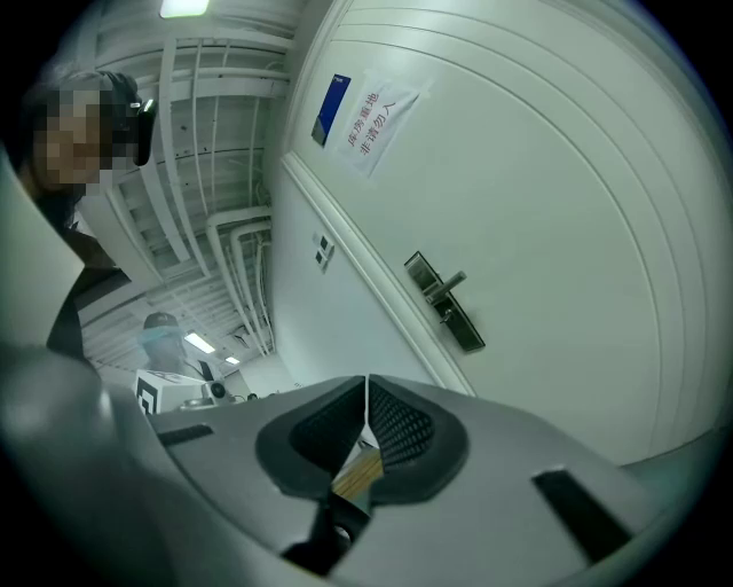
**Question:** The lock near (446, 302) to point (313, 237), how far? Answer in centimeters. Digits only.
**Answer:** 71.3

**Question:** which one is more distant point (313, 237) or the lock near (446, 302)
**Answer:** point (313, 237)

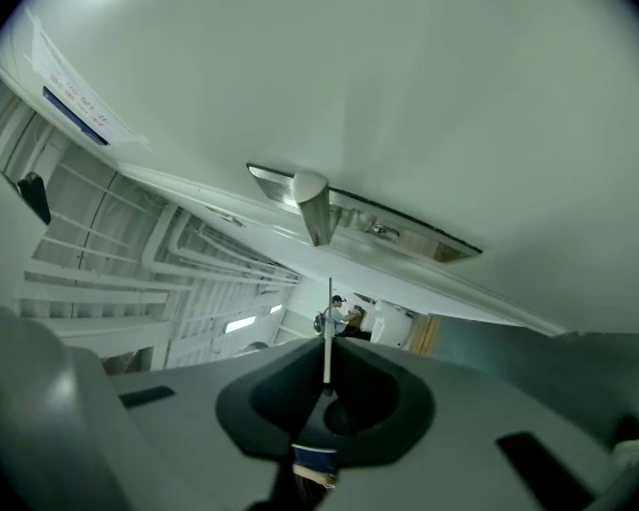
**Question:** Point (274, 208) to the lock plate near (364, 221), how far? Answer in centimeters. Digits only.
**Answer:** 19.8

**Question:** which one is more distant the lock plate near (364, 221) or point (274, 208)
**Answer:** point (274, 208)

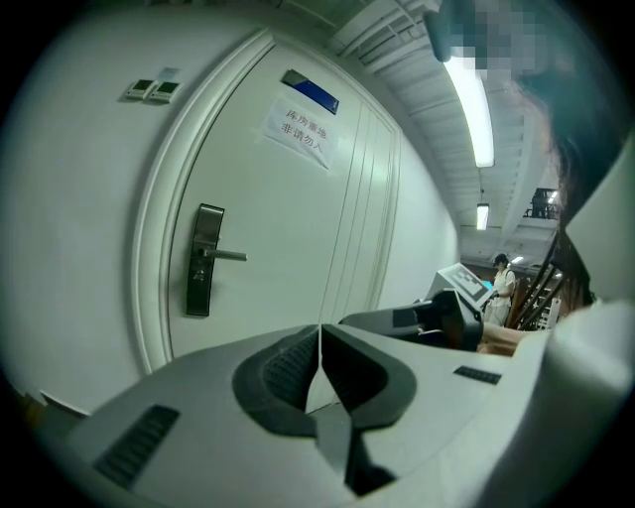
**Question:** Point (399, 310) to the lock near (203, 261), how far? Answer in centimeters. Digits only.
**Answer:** 45.3

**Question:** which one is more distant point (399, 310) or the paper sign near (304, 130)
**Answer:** paper sign near (304, 130)

